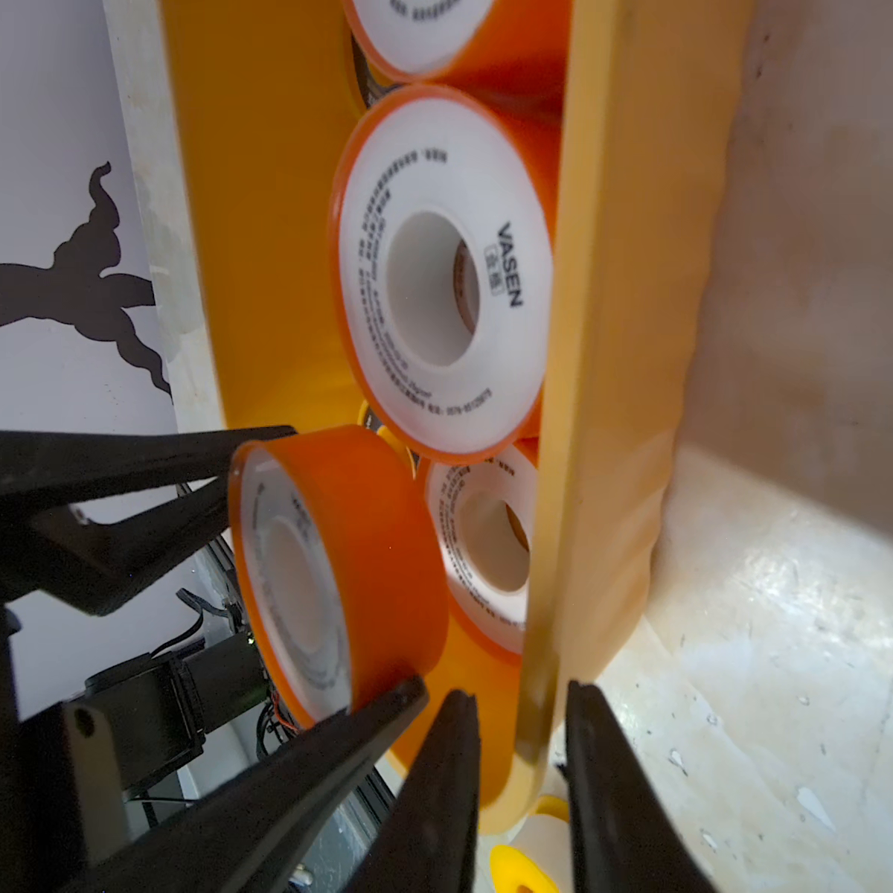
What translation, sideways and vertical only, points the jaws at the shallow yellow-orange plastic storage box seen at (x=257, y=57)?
Correction is 8.6 centimeters left and 11.6 centimeters up.
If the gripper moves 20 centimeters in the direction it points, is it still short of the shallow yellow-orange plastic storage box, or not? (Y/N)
N
